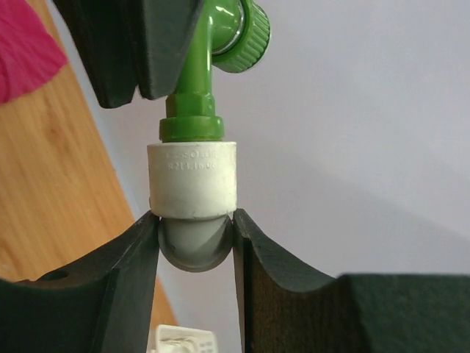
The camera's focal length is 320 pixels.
measured fingertip distance to the white fitting near [192, 168] ... 3.8 cm
the green tap forward separation from the gripper tips along the approach axis ... 6.3 cm
sideways alignment to the green tap ... right: 1.6 cm
